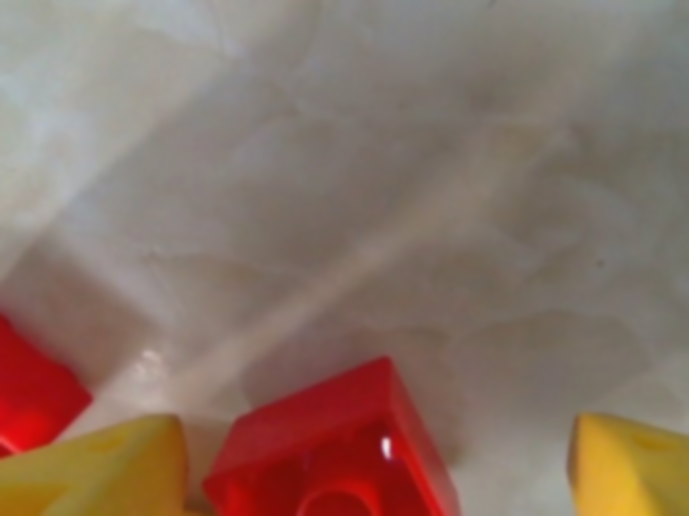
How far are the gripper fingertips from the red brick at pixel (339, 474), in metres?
approximately 0.008 metres
